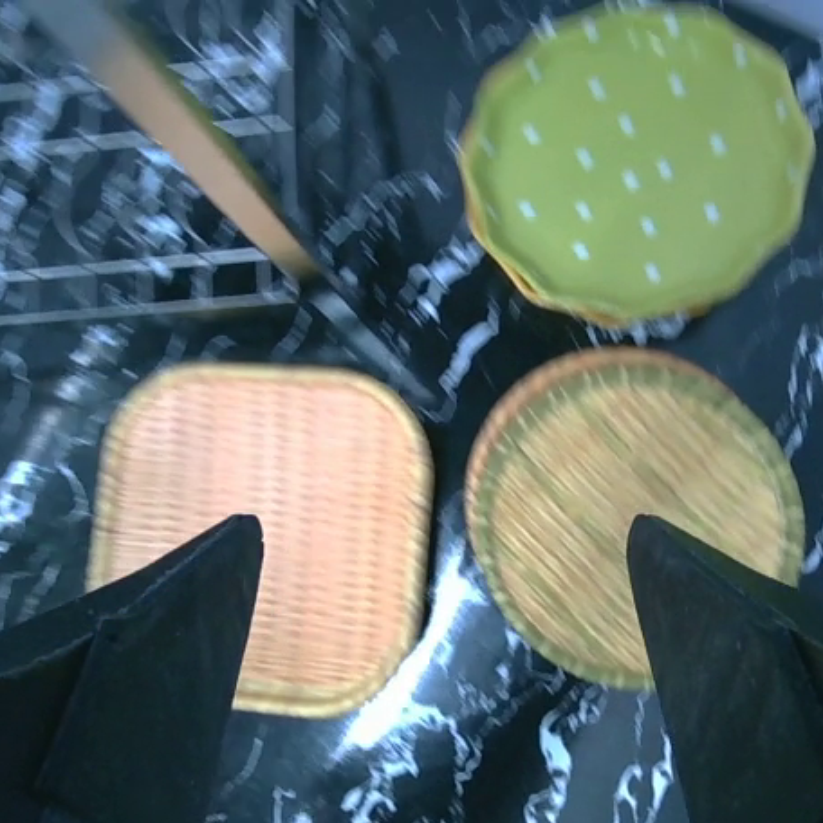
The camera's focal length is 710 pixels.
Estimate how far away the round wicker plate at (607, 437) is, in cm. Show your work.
Physical span ≈ 17.7 cm
Edge pixels: (494, 597), (753, 415)
Span in pixels = sqrt((753 - 494)^2 + (597 - 415)^2) = 317 px
Depth = focal length * physical span / span in pixels = 710 * 17.7 / 317 = 39.6 cm
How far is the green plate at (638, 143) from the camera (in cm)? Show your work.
Physical span ≈ 19.6 cm
Edge pixels: (466, 189), (812, 132)
Span in pixels = sqrt((812 - 466)^2 + (189 - 132)^2) = 351 px
Depth = focal length * physical span / span in pixels = 710 * 19.6 / 351 = 39.6 cm
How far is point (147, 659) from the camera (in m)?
0.09
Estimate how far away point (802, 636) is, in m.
0.08
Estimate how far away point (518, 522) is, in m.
0.41
